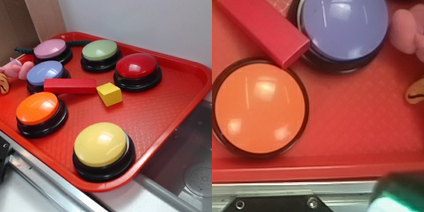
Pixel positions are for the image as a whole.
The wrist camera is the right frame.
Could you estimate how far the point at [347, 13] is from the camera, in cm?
The camera is 27.6 cm from the point at [347, 13].
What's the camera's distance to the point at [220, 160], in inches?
About 11.1 in.
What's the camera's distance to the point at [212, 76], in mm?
Depth: 286 mm.
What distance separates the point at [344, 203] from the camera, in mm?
Close to 303 mm.
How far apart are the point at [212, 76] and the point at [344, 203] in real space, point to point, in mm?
I'd say 165 mm.
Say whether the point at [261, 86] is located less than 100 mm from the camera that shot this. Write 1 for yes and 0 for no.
0
